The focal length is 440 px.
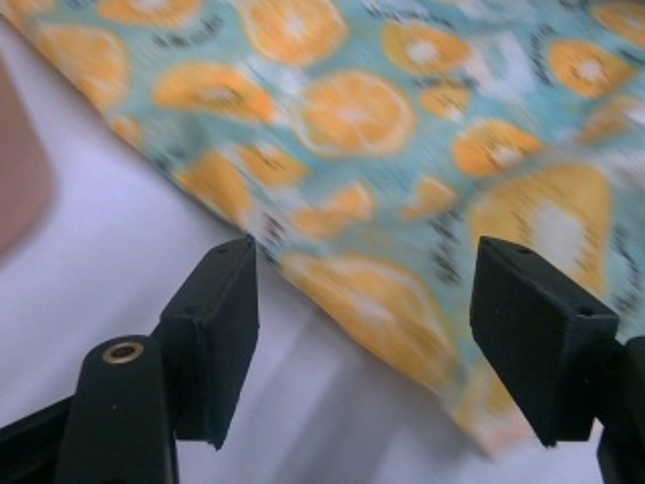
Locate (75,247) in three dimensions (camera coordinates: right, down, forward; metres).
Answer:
(-0.079, 0.002, 0.140)

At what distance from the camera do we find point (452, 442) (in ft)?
0.40

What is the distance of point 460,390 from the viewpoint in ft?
0.39

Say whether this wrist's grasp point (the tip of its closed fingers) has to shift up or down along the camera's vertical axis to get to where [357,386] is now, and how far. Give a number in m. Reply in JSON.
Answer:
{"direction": "down", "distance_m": 0.035}

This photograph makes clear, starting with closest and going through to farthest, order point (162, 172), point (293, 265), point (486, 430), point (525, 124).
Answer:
point (486, 430)
point (293, 265)
point (162, 172)
point (525, 124)

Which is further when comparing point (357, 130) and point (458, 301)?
point (357, 130)

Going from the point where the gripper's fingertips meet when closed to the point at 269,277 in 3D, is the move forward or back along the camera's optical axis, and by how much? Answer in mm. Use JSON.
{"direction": "forward", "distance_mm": 29}

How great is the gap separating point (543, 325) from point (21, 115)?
0.14 m

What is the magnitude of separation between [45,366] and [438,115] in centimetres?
16.6

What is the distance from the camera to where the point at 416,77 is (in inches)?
7.76

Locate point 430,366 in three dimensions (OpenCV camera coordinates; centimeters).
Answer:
(3.0, 3.5, 12.2)

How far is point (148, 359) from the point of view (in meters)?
0.06

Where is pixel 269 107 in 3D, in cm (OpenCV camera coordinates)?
(-2.1, -5.4, 17.7)

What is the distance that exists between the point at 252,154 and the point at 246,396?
0.09 metres

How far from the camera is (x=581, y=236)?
14.2cm

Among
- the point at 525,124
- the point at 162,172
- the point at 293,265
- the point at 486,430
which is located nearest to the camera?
the point at 486,430

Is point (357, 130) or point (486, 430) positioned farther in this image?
point (357, 130)

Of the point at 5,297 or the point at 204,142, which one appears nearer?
the point at 5,297

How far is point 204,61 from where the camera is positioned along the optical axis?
0.18 meters

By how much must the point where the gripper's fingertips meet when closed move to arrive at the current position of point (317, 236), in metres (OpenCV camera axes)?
(-0.012, -0.009, 0.030)

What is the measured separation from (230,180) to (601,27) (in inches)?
8.53

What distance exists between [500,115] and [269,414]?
0.15 meters

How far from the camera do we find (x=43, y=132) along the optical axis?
163 mm

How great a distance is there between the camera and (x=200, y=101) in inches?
6.67

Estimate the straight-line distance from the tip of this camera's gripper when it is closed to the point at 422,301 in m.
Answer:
0.02

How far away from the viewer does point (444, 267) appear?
0.13 meters
